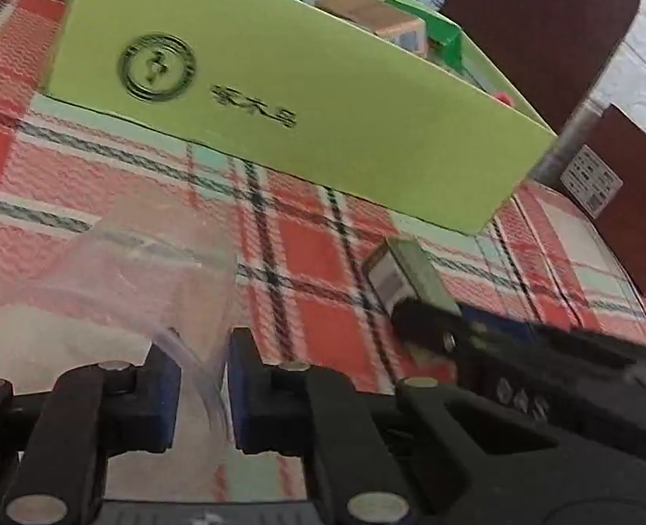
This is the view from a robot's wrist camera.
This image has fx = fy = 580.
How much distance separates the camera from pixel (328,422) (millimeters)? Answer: Depth: 87 mm.
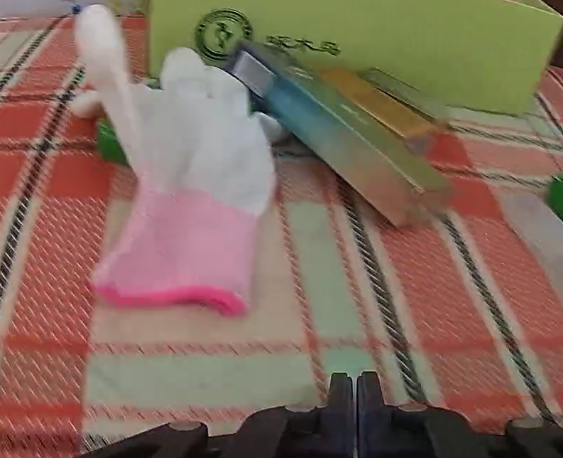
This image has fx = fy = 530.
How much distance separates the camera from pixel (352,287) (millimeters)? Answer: Depth: 210 mm.
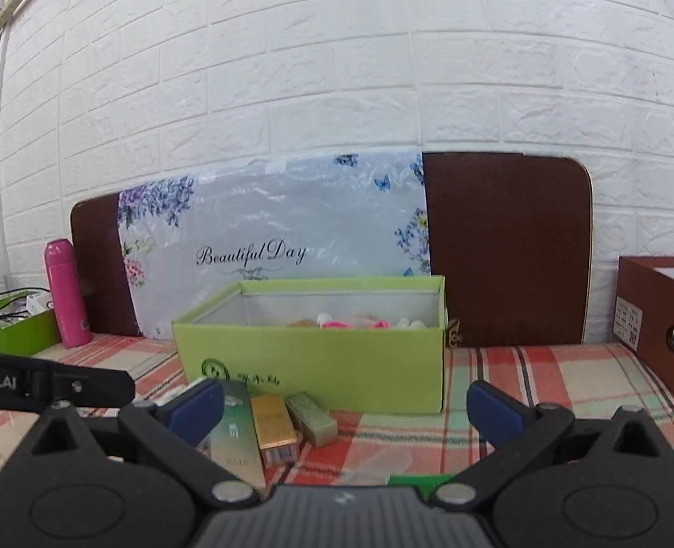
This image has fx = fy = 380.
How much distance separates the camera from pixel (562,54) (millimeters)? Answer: Depth: 371 mm.
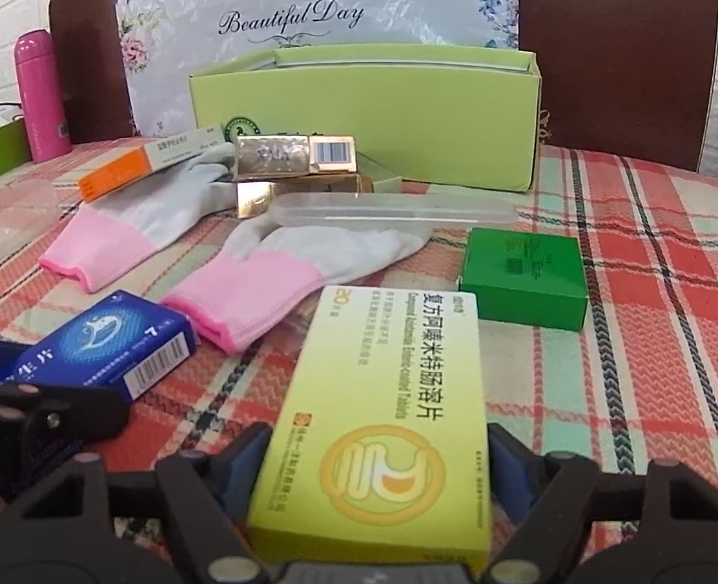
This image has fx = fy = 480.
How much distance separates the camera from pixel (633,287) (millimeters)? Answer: Depth: 236 mm.
